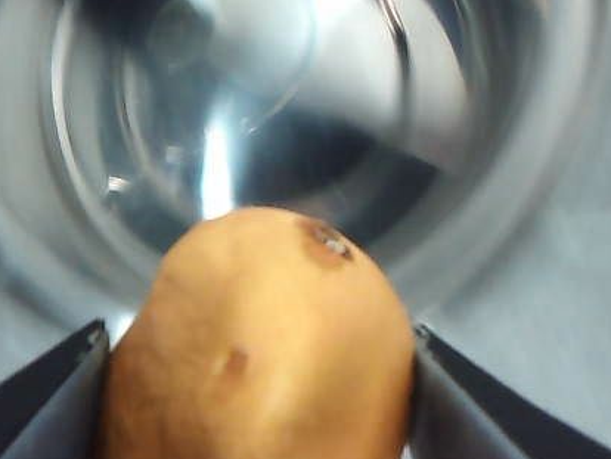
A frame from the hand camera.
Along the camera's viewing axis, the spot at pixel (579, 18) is 8 in out.
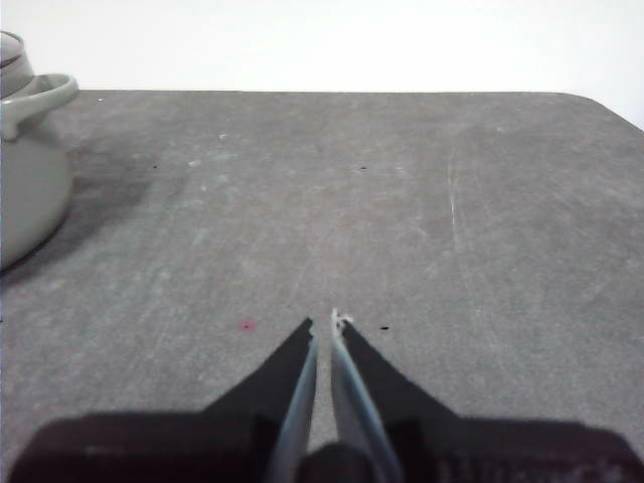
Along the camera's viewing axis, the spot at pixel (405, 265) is 14 in out.
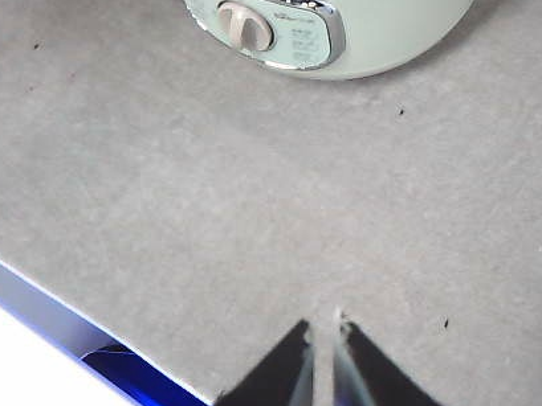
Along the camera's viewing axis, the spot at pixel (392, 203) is 17 in out.
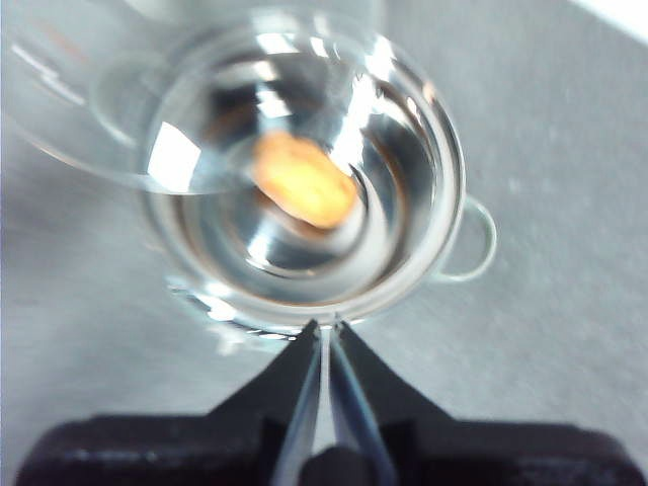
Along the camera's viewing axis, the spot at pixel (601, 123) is 21 in out.
